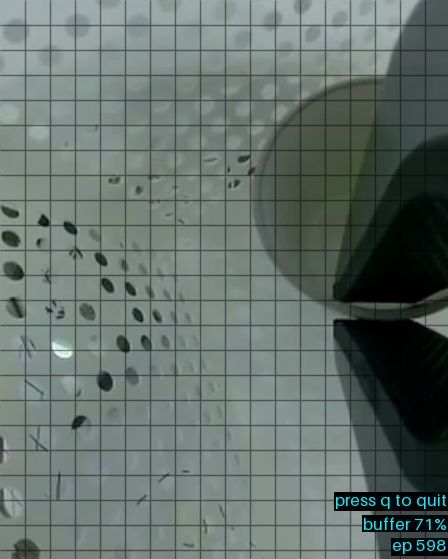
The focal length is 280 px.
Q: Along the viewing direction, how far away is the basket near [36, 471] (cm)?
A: 6.3
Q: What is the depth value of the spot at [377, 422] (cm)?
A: 6.9
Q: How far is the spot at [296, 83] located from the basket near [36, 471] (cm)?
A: 20.6
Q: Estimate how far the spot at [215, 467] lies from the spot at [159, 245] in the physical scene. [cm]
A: 14.0
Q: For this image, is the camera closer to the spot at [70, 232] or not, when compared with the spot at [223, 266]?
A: yes
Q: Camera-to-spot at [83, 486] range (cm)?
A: 7.2
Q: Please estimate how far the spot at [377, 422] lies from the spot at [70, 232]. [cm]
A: 14.4
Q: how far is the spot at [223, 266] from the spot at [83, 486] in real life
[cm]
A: 15.6
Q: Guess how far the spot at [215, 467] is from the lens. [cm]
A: 13.3
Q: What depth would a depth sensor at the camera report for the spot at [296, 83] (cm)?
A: 14.0
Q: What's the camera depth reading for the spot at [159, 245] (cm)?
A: 18.4
